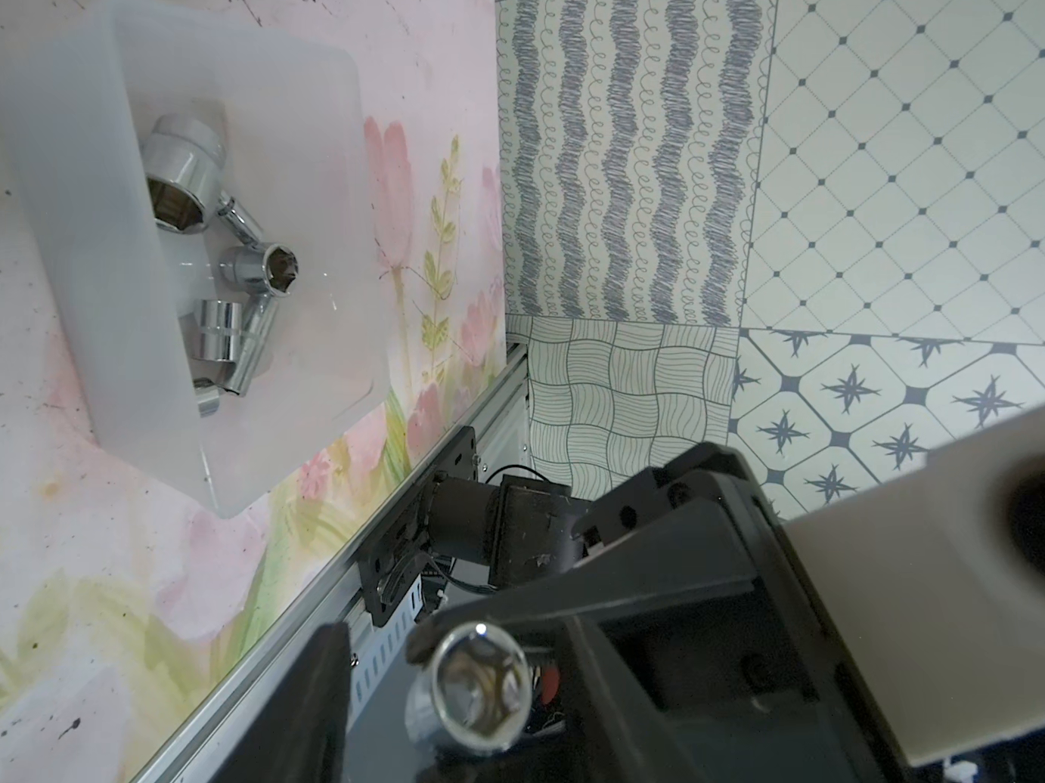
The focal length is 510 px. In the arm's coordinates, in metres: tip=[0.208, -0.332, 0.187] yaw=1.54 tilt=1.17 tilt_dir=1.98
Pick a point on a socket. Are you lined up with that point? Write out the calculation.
Socket: at (469, 686)
Going straight down, the gripper lands at: (454, 650)
Error right in the image ≈ -0.003 m
Error up in the image ≈ -0.004 m
Image right, in the arm's axes = (cos(yaw), sin(yaw)) = (cos(1.54), sin(1.54)) = (0.031, 1.000)
Image up, in the arm's axes = (-sin(yaw), cos(yaw)) = (-1.000, 0.031)
Move = error right * image right + error up * image up = -0.003 * (0.031, 1.000) + (-0.004) * (-1.000, 0.031) = (0.004, -0.003) m
Goal = tip + move = (0.208, -0.332) + (0.004, -0.003) = (0.212, -0.335) m
Distance to move = sqrt(0.004^2 + (-0.003)^2) = 0.005 m
Lined up (within 0.02 m)? 0.005 < 0.02, so yes
